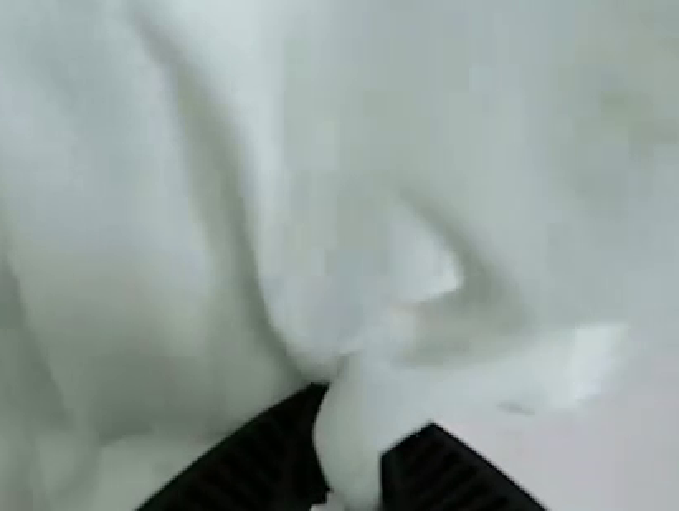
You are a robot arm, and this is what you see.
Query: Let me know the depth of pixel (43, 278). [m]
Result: The camera is 0.139 metres from pixel (43, 278).
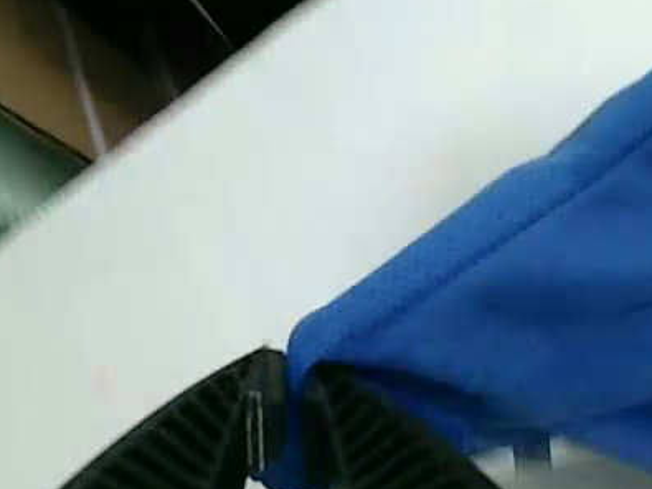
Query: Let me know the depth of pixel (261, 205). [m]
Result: The camera is 0.489 metres from pixel (261, 205).
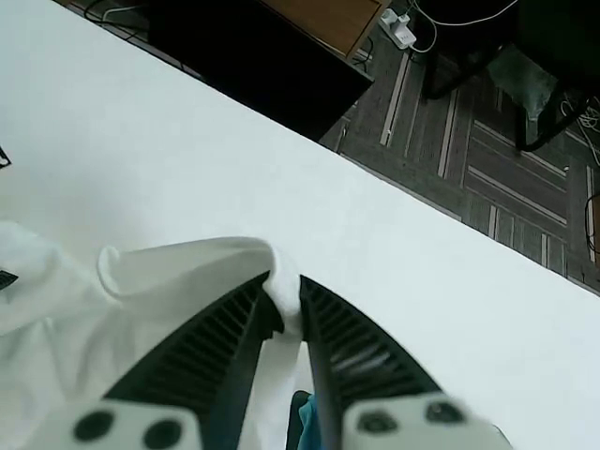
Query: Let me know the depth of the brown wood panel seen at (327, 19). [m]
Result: The camera is 1.083 metres from the brown wood panel seen at (327, 19).
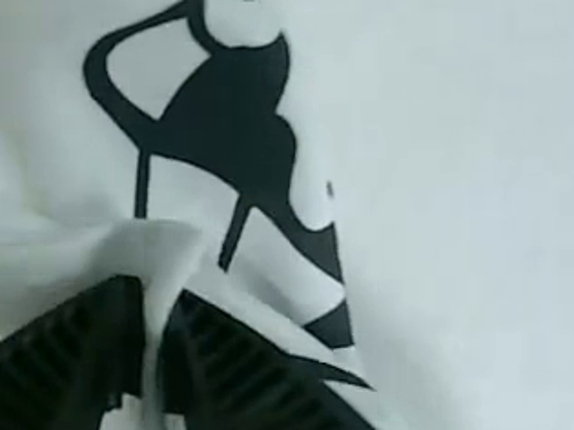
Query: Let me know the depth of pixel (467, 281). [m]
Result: The camera is 0.166 metres from pixel (467, 281).
